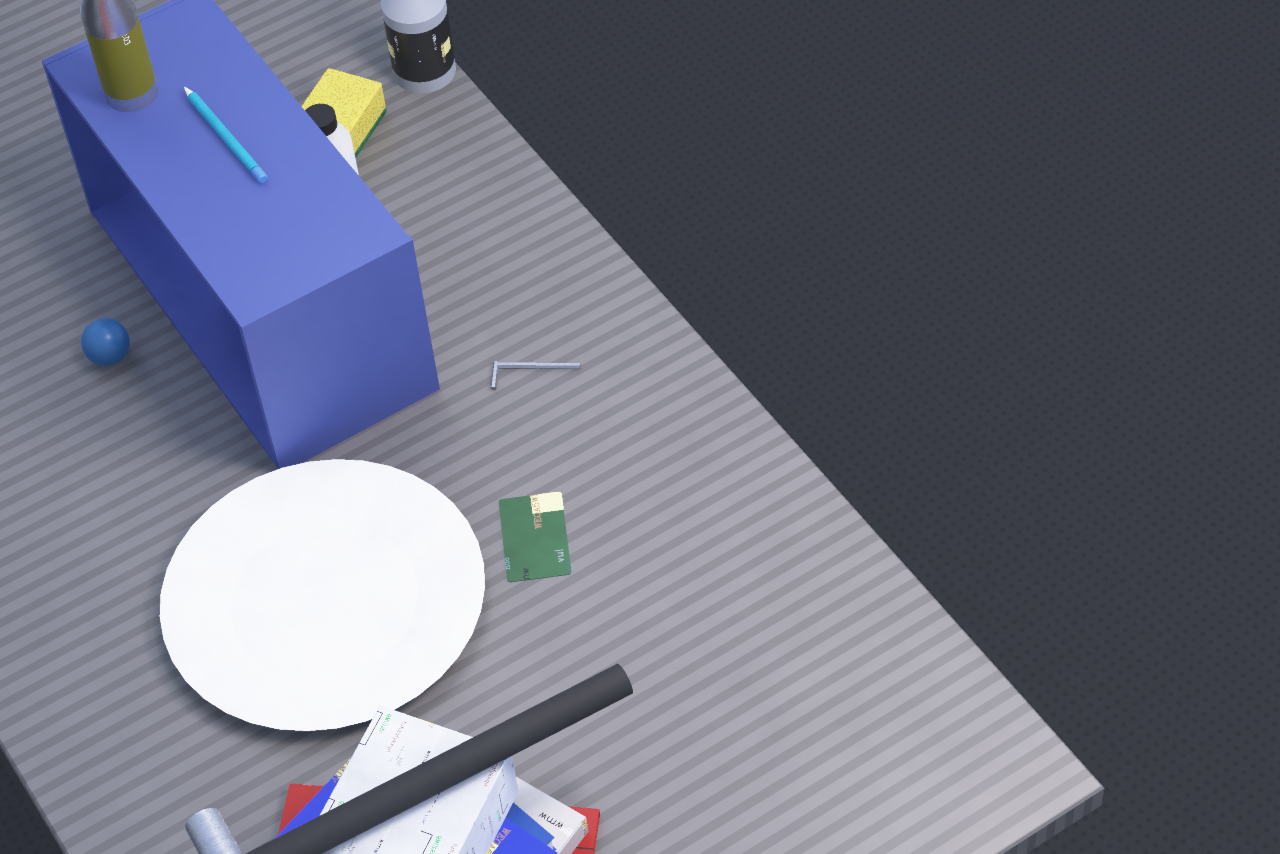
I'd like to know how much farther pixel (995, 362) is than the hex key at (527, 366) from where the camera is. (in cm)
approx. 108 cm

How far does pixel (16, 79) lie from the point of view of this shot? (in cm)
approx. 262 cm

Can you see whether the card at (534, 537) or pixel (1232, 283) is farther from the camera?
pixel (1232, 283)

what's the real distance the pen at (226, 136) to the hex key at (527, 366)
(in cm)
approx. 33 cm

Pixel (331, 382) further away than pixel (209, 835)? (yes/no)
yes

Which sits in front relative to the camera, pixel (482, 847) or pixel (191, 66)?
pixel (482, 847)

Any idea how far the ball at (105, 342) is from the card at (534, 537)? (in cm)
approx. 43 cm

